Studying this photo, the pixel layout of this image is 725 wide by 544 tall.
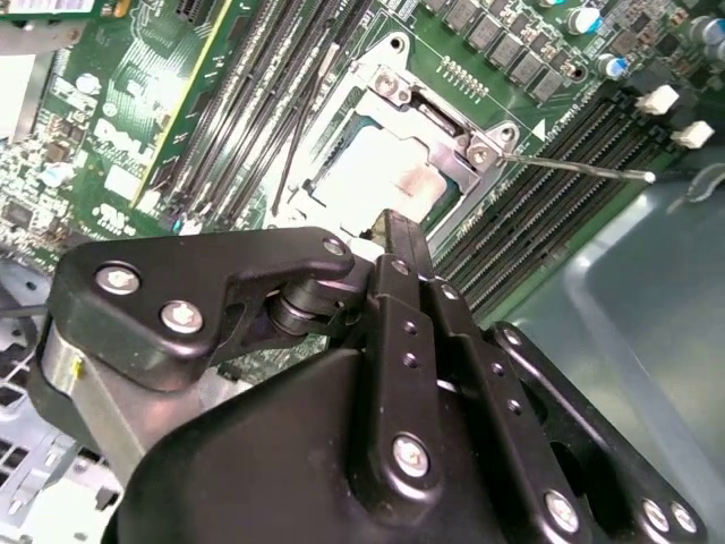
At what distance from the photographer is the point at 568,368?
177mm

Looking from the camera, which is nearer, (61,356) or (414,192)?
(61,356)

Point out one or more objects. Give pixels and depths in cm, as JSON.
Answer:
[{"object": "thin socket lever", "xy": [578, 167], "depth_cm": 14.1}, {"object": "cpu", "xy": [375, 170], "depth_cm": 18.5}]

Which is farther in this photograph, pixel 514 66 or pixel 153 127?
pixel 153 127

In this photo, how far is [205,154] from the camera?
7.46 inches

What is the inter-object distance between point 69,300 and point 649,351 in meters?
0.168

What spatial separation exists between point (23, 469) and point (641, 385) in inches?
10.94

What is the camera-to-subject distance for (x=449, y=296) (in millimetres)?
128

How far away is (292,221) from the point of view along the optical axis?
20.2cm

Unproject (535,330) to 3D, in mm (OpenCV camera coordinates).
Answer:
(80, 28, 205)

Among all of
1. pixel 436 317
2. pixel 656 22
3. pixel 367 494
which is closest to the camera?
pixel 367 494

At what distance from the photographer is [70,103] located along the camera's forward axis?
0.186 meters

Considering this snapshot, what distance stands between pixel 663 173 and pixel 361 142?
12.7 cm

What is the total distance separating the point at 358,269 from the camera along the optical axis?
12.4cm

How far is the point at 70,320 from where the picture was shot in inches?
2.76

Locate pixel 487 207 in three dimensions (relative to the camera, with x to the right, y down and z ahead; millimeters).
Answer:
(56, -27, 198)

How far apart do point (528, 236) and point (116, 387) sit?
17.8cm

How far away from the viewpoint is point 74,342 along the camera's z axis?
0.236 ft
